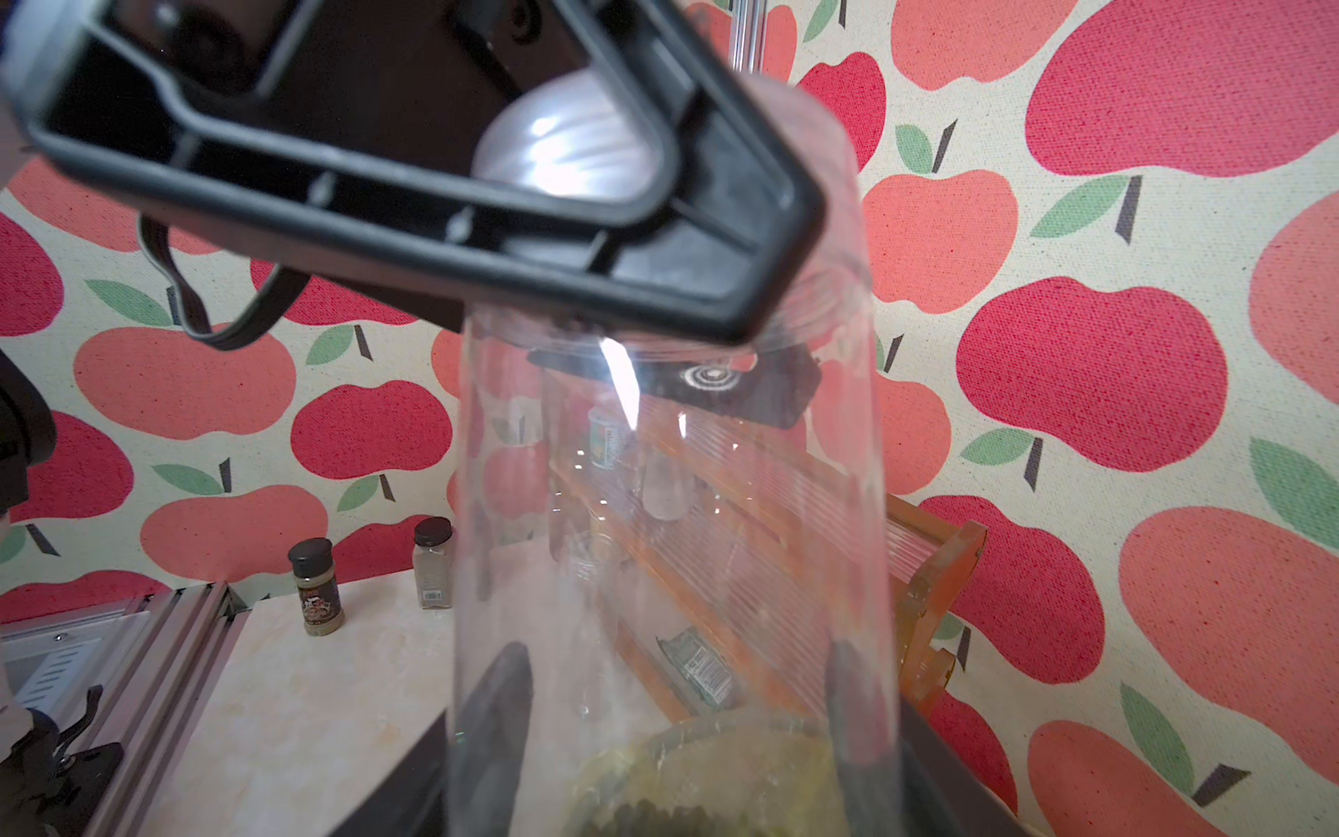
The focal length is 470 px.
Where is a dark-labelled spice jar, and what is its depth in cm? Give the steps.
Location: (314, 562)
Edge pixels: (307, 539), (326, 633)
Span in pixels = sqrt((326 - 307)**2 + (633 - 539)**2) = 96 px
Real span ~ 11.2 cm
Distance from the camera = focal length * real span / span in pixels = 470 * 11.2 / 96 = 54.8 cm
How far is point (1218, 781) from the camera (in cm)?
34.0
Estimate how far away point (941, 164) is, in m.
0.479
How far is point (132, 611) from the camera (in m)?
0.581
